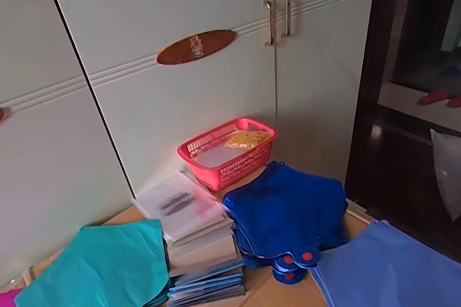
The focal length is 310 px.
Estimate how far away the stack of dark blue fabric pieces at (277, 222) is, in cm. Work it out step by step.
Edge pixels: (222, 201), (347, 202)
Actual size ≈ 24.2 cm
Apparent size = √((347 − 222)² + (202 − 201)²) = 125 px
Distance from the camera = focal length × actual size / apparent size = 310 × 24.2 / 125 = 60.0 cm
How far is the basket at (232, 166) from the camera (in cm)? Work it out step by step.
Edge pixels: (193, 174), (275, 130)
Actual size ≈ 21.8 cm
Apparent size = √((275 − 193)² + (174 − 130)²) = 93 px
Distance from the camera = focal length × actual size / apparent size = 310 × 21.8 / 93 = 72.7 cm
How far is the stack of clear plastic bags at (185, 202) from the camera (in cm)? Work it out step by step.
Edge pixels: (133, 200), (226, 209)
Actual size ≈ 19.8 cm
Apparent size = √((226 − 133)² + (209 − 200)²) = 93 px
Distance from the camera = focal length × actual size / apparent size = 310 × 19.8 / 93 = 66.0 cm
